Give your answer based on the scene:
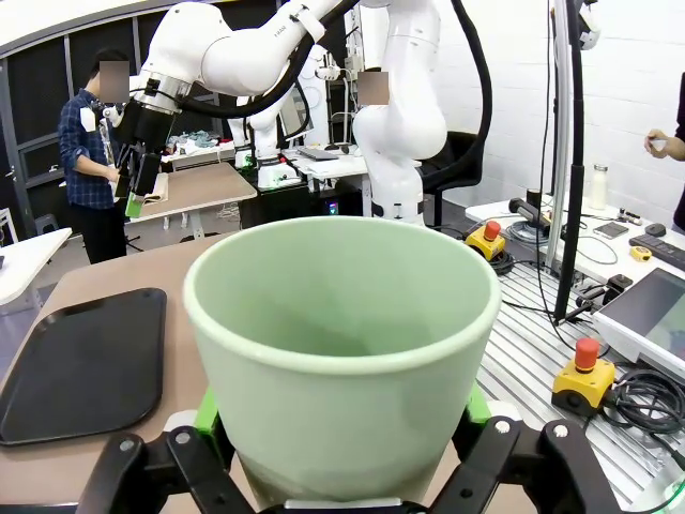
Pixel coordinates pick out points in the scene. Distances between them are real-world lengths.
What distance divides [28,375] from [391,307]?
58.0 cm

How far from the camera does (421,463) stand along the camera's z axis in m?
0.088

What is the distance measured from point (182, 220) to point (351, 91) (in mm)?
2589

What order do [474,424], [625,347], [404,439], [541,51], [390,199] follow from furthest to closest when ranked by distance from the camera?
[541,51]
[390,199]
[625,347]
[474,424]
[404,439]

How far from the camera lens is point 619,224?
101.0 cm

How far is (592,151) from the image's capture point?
6.982 feet

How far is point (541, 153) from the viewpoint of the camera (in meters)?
2.579

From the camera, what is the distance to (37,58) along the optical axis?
315.0 cm

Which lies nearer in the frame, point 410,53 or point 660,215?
point 410,53

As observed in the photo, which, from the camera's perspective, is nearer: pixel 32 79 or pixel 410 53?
pixel 410 53

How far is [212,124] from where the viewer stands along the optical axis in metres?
4.368

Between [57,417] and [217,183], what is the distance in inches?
71.63

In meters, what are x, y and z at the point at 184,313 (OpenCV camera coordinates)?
(-0.245, 0.076, 0.573)

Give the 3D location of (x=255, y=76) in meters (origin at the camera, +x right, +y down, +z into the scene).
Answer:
(-0.118, -0.259, 0.483)

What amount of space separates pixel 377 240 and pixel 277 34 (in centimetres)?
48.1

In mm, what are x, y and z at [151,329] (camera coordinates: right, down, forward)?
(-285, 97, 532)

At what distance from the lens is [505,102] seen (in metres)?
2.764

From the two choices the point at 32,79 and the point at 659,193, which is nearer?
the point at 659,193

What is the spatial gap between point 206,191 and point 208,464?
1999 millimetres

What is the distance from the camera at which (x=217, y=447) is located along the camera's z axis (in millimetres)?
101

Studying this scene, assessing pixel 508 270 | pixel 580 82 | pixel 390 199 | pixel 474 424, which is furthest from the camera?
pixel 508 270

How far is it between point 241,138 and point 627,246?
233.9 cm

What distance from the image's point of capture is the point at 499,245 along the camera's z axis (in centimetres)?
92.4
